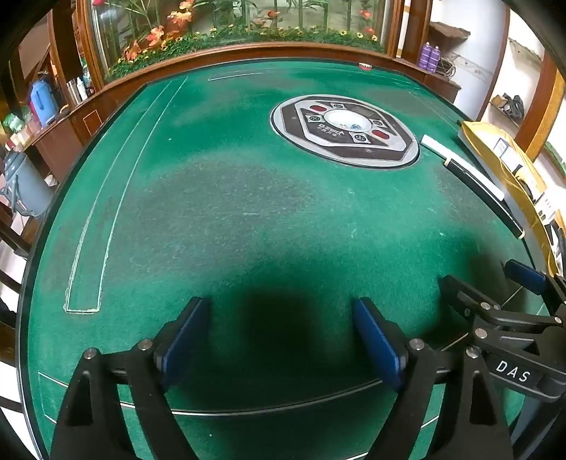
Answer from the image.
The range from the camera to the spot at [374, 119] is 25 cm.
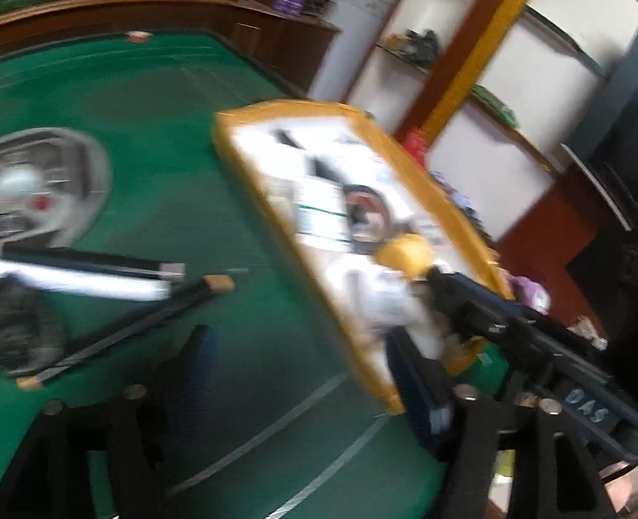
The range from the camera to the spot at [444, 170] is 127 cm.
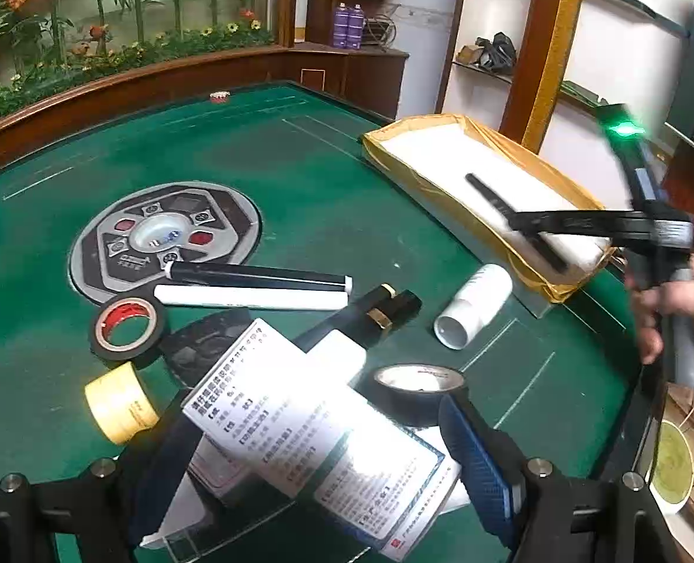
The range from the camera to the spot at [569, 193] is 39 cm.
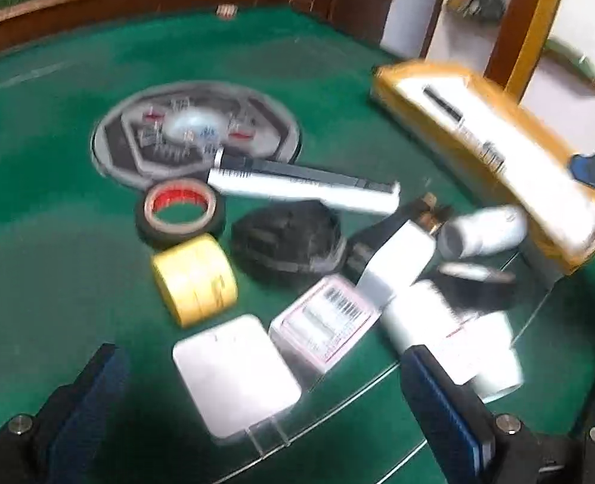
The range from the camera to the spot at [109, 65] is 39 cm.
